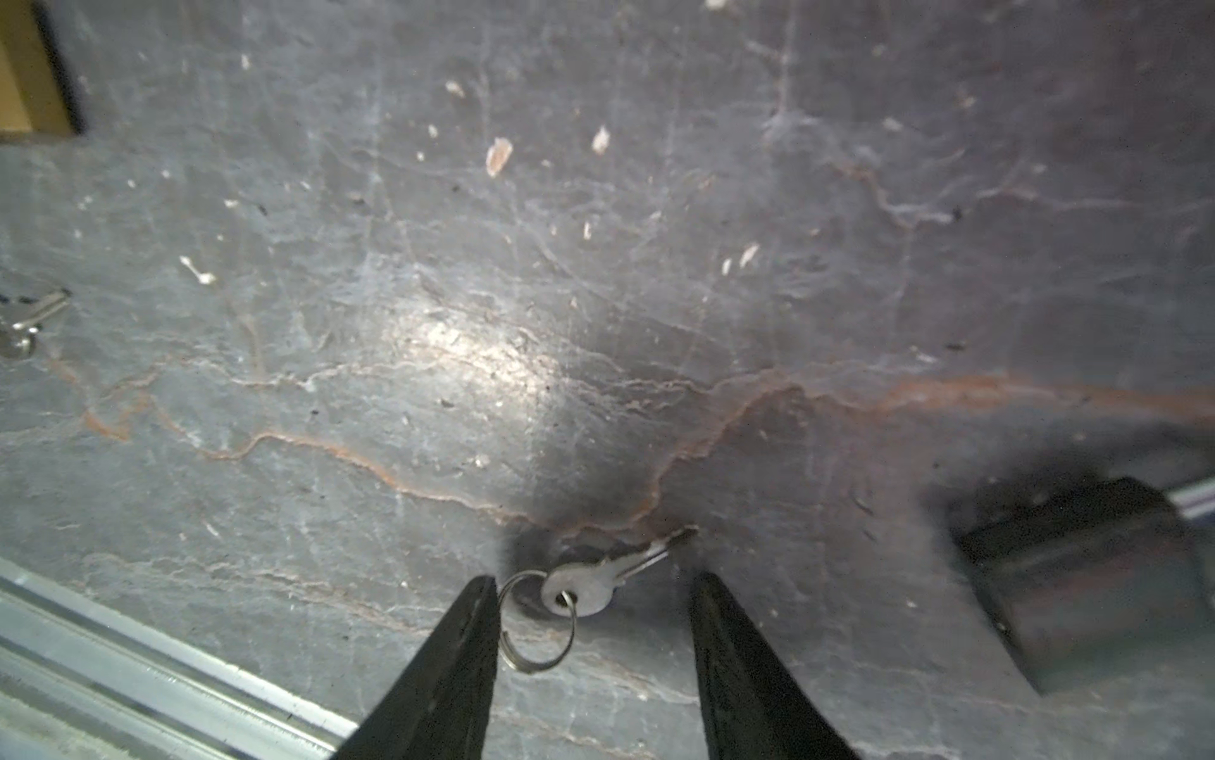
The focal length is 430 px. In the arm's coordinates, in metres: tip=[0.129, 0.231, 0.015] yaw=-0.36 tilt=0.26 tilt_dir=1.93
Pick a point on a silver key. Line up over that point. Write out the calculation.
Silver key: pixel (592, 581)
Where the gripper would land: (598, 584)
Offset right in the picture ≈ -0.001 m
Offset up in the picture ≈ 0.001 m
Picture right, in the arm's axes = (cos(yaw), sin(yaw)) = (cos(-0.36), sin(-0.36)) = (0.936, -0.352)
Picture up, in the arm's axes = (-sin(yaw), cos(yaw)) = (0.352, 0.936)
Move = offset right * picture right + offset up * picture up = -0.001 * (0.936, -0.352) + 0.001 * (0.352, 0.936) = (-0.001, 0.001) m
Goal = tip + move = (0.129, 0.231) + (-0.001, 0.001) = (0.128, 0.232) m
Length of the move = sqrt((-0.001)^2 + 0.001^2) = 0.001 m
Lined up to begin with (within 0.02 m)? 0.001 < 0.02, so yes
